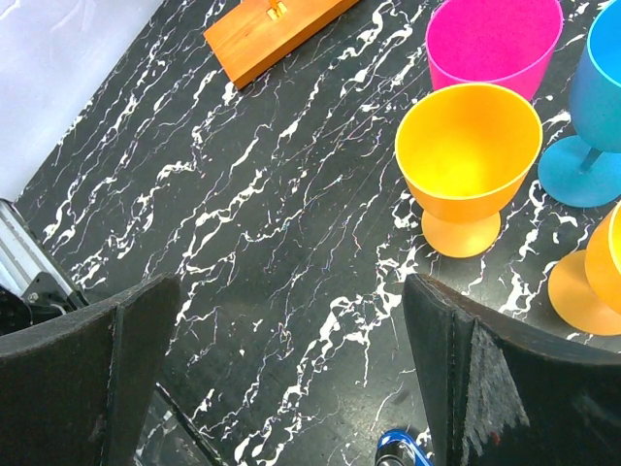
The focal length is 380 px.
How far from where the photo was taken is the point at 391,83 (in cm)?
45.7

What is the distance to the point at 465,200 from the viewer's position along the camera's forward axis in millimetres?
228

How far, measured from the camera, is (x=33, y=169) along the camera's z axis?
65.4cm

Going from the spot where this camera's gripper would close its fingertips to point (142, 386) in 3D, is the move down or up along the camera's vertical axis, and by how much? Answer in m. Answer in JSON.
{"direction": "down", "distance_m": 0.028}

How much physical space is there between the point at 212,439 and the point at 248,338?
0.370ft

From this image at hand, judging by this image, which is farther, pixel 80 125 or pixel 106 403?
pixel 80 125

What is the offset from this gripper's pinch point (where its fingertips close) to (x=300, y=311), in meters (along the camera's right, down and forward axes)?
(-0.004, 0.064, 0.266)

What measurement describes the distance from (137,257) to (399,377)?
0.370 m

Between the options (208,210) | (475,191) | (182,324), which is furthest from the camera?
(208,210)

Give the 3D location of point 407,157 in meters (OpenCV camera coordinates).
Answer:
(0.067, -0.055, 0.267)

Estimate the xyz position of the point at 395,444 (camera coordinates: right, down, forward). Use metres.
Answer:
(0.071, 0.175, 0.319)

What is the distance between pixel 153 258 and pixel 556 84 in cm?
51.2

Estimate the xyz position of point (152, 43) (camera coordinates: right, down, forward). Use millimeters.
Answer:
(-266, -324, 634)

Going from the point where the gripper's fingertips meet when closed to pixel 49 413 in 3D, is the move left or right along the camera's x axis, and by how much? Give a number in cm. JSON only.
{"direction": "left", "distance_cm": 4.2}

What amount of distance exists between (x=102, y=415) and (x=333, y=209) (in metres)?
0.362

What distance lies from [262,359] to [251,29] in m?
0.442

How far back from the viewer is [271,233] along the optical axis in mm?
455

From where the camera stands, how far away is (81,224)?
0.572 metres

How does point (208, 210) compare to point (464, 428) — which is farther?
point (208, 210)

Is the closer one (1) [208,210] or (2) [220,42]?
(1) [208,210]

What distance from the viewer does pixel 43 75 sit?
60.5 centimetres

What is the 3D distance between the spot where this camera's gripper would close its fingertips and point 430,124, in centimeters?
18.0

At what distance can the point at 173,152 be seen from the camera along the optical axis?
0.547m

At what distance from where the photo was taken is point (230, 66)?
20.79 inches

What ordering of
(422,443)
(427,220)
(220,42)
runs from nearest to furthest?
1. (422,443)
2. (427,220)
3. (220,42)

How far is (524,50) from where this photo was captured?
0.281 metres

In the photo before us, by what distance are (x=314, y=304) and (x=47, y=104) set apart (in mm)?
575
